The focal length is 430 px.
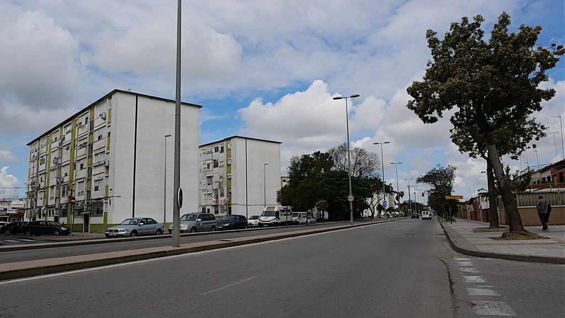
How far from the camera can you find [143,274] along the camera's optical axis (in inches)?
378

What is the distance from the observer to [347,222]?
188ft

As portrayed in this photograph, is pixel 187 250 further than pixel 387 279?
Yes

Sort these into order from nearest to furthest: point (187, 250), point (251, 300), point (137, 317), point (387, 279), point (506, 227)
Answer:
1. point (137, 317)
2. point (251, 300)
3. point (387, 279)
4. point (187, 250)
5. point (506, 227)

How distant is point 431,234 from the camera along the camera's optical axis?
82.7 feet

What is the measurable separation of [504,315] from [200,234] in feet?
80.5

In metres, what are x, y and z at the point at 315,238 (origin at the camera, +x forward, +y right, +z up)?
(22.06, 1.70, -4.04)

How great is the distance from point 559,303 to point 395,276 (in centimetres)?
329

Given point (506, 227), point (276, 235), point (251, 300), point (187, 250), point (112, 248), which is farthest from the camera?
point (506, 227)

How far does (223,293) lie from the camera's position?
286 inches

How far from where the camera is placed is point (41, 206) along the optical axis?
67438 millimetres

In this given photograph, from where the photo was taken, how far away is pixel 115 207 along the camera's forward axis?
1833 inches

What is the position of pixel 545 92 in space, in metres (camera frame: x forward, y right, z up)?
(17.36, 10.55, 2.67)

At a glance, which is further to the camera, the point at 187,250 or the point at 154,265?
the point at 187,250

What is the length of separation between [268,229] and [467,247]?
2298 cm

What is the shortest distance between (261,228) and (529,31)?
96.5 feet

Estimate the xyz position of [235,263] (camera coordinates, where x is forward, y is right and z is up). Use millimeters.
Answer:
(11453, -1249, -2769)

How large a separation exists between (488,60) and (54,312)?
16876mm

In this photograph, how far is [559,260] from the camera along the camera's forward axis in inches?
421

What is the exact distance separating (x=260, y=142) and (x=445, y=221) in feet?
109

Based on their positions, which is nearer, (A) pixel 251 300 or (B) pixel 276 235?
(A) pixel 251 300

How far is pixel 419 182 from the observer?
7144 centimetres

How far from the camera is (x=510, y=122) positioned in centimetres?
2356
